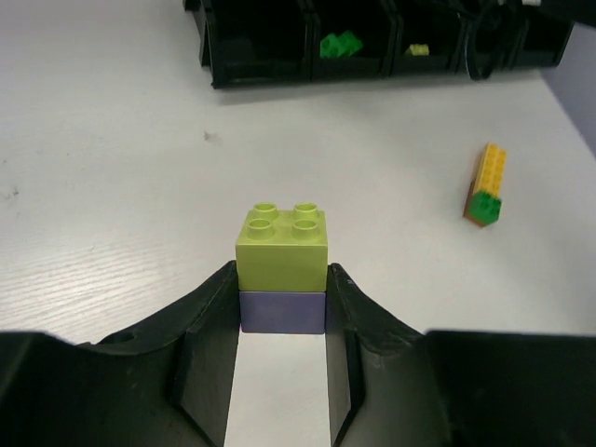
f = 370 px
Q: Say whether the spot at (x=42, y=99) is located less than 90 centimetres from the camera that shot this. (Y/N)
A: Y
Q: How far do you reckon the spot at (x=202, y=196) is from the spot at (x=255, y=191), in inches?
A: 2.2 inches
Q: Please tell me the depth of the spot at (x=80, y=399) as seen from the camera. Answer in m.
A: Depth: 0.045 metres.
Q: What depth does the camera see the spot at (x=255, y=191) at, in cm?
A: About 39.9 centimetres from the camera.
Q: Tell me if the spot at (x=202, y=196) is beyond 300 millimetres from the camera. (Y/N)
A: Y
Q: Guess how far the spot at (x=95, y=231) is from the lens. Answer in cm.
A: 33.6 centimetres, roughly.
